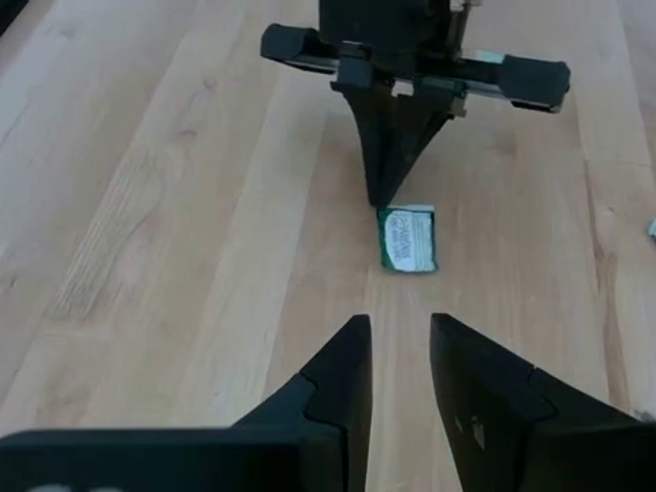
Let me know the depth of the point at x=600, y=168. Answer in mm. 297 millimetres
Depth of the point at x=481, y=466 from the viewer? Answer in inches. 2.9 inches
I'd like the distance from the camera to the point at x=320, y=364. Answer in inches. 3.1 inches
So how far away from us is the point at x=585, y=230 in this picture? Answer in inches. 10.8 inches
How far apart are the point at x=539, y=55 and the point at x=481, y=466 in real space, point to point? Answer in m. 0.373 metres
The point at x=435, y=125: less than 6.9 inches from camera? no
